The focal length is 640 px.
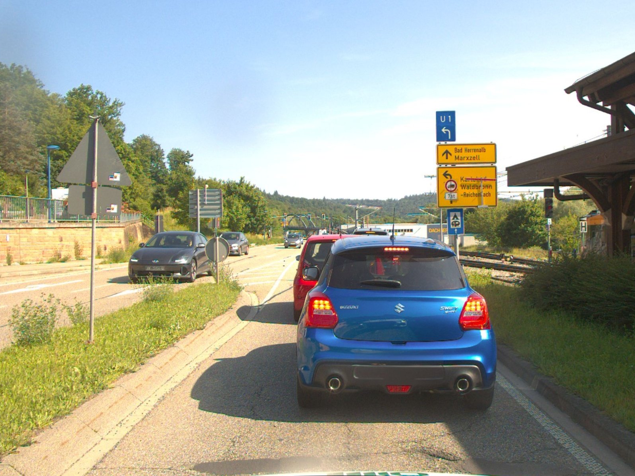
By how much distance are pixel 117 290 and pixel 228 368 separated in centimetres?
1028

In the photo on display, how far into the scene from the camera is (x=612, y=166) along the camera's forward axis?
11.3 m

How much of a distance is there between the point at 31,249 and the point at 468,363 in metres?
25.2

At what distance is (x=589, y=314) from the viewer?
10152mm

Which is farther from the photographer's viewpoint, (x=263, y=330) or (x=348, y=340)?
(x=263, y=330)

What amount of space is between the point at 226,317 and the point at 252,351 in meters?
2.35

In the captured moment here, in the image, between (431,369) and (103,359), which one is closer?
(431,369)

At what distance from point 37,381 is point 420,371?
334 cm

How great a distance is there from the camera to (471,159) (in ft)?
62.5

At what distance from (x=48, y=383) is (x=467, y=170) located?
1534 cm

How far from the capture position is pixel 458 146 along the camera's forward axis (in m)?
19.1

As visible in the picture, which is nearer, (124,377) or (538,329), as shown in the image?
(124,377)

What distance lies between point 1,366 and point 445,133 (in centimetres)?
1520

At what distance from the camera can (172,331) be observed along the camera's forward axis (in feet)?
28.5

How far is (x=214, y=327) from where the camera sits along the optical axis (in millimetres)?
9751

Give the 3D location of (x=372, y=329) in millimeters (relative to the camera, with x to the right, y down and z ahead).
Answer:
(445, 716, 5222)

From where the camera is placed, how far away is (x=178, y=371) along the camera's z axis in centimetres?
710

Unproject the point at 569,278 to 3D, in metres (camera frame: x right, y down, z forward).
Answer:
(4.18, 0.64, 10.48)

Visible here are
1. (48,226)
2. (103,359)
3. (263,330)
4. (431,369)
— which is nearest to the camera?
(431,369)

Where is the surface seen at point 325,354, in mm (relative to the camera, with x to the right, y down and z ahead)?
(68, 904, 5214)

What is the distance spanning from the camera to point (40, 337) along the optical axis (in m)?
7.49

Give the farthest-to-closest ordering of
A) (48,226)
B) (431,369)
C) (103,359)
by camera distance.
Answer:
(48,226)
(103,359)
(431,369)

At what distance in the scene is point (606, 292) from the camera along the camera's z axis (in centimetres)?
854
